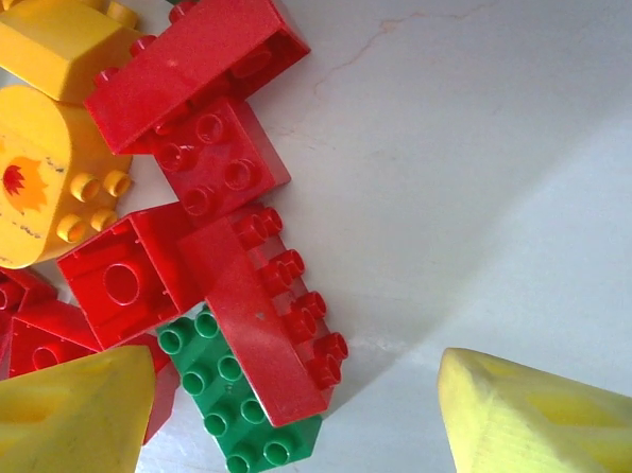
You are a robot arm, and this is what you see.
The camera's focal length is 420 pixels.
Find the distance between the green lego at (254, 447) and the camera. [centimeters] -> About 14.3cm.
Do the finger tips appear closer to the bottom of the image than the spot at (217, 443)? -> No.
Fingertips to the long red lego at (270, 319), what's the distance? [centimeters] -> About 2.7cm.
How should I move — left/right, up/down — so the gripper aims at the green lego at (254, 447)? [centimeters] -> 1.4cm left and 6.3cm down.
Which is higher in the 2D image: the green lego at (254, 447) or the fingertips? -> The fingertips.
